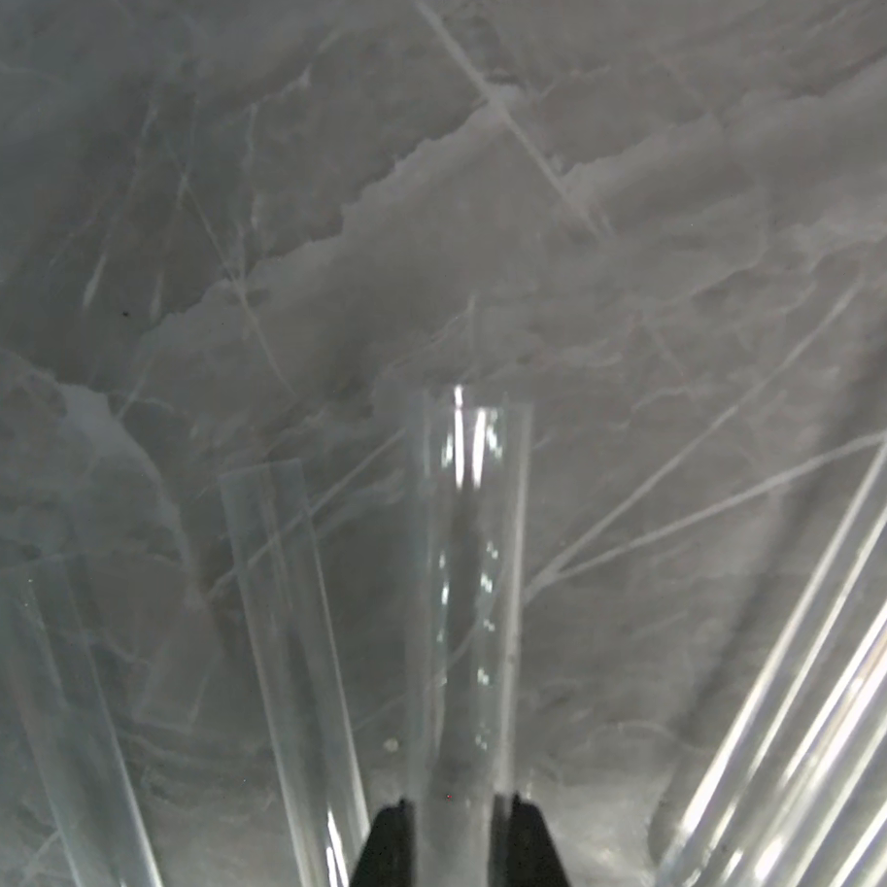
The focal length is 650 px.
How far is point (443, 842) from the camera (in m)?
0.13
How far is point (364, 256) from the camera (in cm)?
11.9
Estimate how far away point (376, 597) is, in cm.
12.4
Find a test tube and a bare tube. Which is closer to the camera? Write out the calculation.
Test tube: at (471, 434), depth ≈ 11.7 cm
Bare tube: at (37, 637), depth ≈ 14.4 cm
Comparison: 11.7 < 14.4
Closer: test tube
